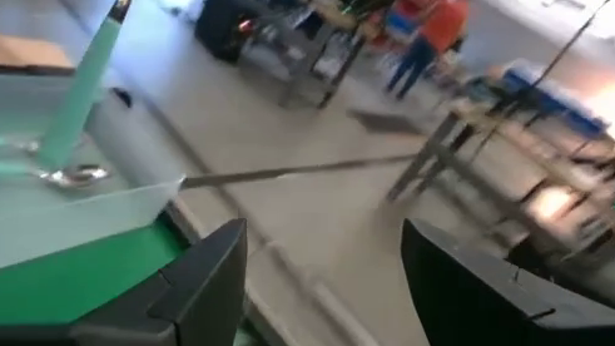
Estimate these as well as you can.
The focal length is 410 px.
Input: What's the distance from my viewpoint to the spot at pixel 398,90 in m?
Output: 4.84 metres
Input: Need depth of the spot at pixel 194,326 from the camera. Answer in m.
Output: 0.06 metres
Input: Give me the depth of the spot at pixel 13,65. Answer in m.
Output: 0.52 metres
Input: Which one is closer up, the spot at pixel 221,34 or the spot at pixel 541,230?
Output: the spot at pixel 541,230
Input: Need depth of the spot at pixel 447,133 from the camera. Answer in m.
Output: 2.91 metres
